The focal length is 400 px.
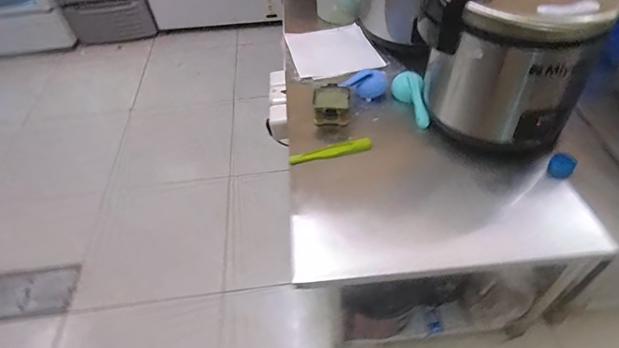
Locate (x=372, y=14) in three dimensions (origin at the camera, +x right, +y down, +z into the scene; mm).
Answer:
(229, -575, 1403)

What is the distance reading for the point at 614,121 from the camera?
92.4cm

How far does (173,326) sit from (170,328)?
1.5 centimetres

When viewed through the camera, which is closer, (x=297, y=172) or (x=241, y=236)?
(x=297, y=172)

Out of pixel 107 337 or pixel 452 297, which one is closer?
pixel 452 297

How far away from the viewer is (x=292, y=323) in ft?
5.335

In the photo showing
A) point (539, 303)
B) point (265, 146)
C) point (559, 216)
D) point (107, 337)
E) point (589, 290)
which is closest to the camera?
point (559, 216)

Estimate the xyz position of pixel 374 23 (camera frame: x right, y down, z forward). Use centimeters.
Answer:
(23.7, -55.0, 141.5)

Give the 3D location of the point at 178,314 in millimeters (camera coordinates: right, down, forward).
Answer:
(-545, 582, 1737)

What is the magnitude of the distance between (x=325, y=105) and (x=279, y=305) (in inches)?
37.07

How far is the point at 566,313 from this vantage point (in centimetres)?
143.0

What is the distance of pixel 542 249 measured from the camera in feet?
3.245

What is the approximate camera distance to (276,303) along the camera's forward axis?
166.9 centimetres

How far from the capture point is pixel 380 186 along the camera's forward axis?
3.582 feet

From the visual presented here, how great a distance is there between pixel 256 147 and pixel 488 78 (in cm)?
152.9

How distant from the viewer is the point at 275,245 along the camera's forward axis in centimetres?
182.0

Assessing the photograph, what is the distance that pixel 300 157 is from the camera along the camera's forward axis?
1.043m

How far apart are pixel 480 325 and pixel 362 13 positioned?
1186 mm

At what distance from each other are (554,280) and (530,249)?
0.209 meters

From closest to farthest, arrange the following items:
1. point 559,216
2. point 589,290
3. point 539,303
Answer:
point 559,216, point 539,303, point 589,290

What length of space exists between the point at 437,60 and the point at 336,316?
82.7 cm

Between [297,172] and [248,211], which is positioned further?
[248,211]

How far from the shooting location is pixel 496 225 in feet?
3.458
